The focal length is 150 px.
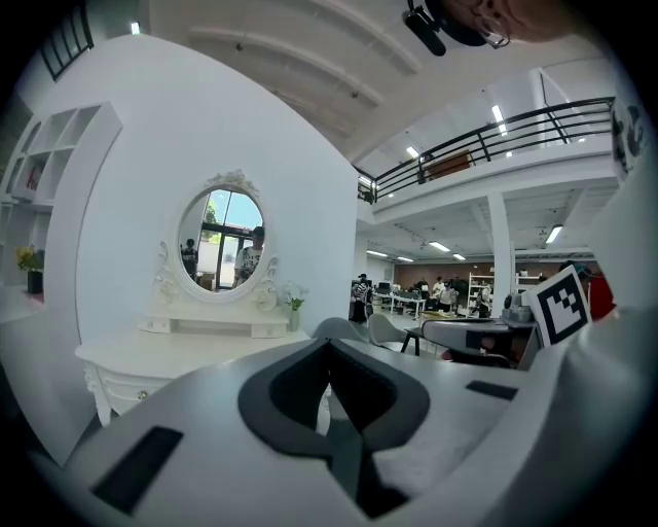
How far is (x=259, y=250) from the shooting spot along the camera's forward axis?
0.834 m

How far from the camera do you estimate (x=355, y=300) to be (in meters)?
3.611

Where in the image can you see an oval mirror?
(222, 239)

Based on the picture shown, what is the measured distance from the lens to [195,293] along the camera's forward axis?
0.623 metres

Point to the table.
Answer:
(154, 359)

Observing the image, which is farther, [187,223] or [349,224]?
[349,224]

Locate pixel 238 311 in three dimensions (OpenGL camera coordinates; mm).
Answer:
(-479, -252, -736)

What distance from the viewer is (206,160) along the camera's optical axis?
2.055 feet

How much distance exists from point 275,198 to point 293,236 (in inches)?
10.10

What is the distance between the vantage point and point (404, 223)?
11.612 ft

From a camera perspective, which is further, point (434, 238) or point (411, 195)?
point (434, 238)

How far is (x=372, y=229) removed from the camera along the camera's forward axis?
3946mm

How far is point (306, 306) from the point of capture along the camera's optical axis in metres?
0.981

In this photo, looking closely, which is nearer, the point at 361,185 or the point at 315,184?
the point at 315,184

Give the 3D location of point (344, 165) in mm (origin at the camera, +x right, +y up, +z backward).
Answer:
(139, 847, -1202)

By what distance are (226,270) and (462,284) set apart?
7149mm

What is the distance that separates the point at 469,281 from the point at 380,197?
4.964 m

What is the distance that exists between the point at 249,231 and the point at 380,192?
12.351 ft

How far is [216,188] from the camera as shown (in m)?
0.687
